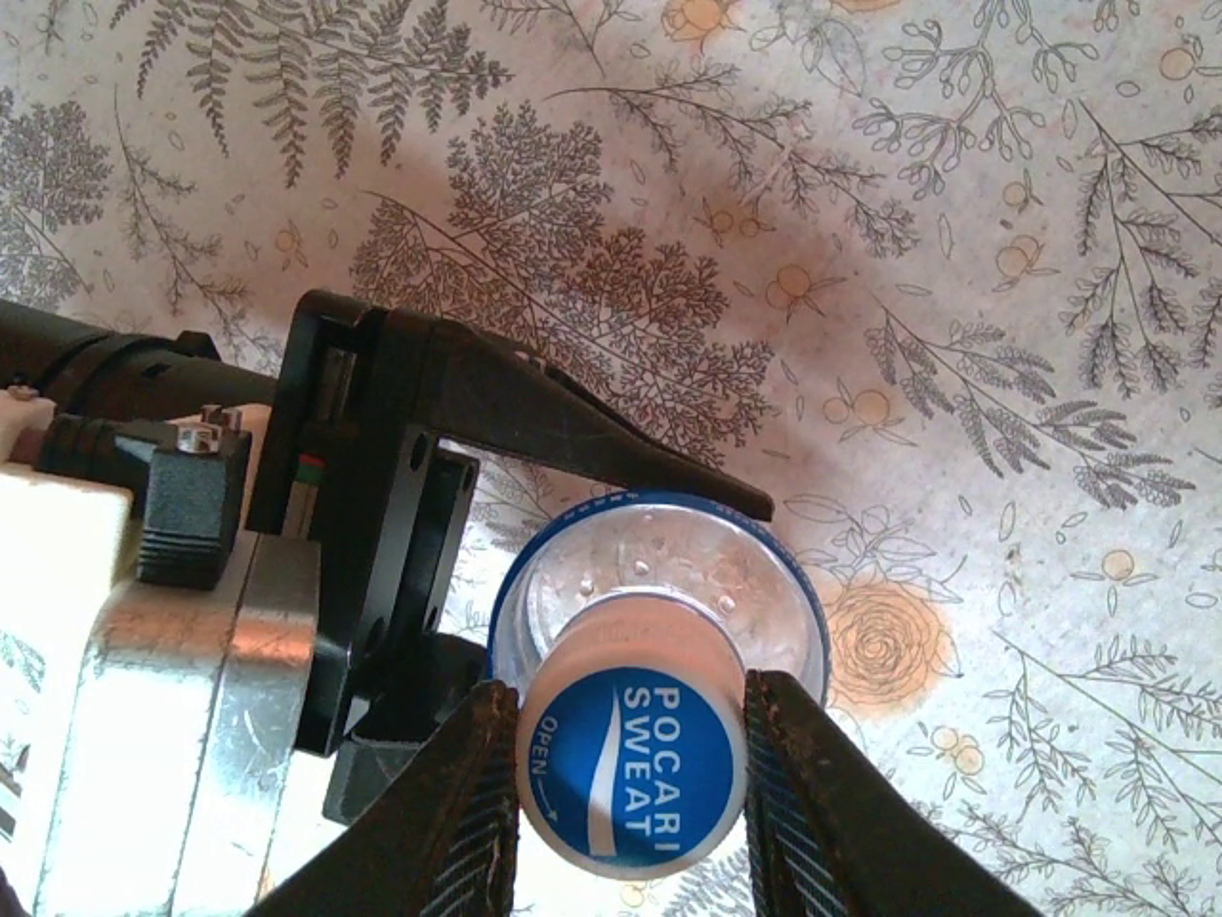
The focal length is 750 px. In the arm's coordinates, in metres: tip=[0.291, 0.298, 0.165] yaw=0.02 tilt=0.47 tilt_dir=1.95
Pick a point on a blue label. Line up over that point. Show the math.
Blue label: at (631, 765)
Where the gripper would land: (629, 714)
Error right in the image ≈ 0.001 m
Error up in the image ≈ -0.004 m
Image right, in the arm's axes = (cos(yaw), sin(yaw)) = (cos(0.02), sin(0.02)) = (1.000, 0.020)
Image up, in the arm's axes = (-sin(yaw), cos(yaw)) = (-0.020, 1.000)
Move = error right × image right + error up × image up = 0.001 × (1.000, 0.020) + (-0.004) × (-0.020, 1.000) = (0.001, -0.004) m
Target = tip + move = (0.291, 0.298) + (0.001, -0.004) = (0.292, 0.294) m
Distance to move = √(0.001² + (-0.004)²) = 0.004 m
Lined up already (within 0.02 m)? 0.004 < 0.02, so yes
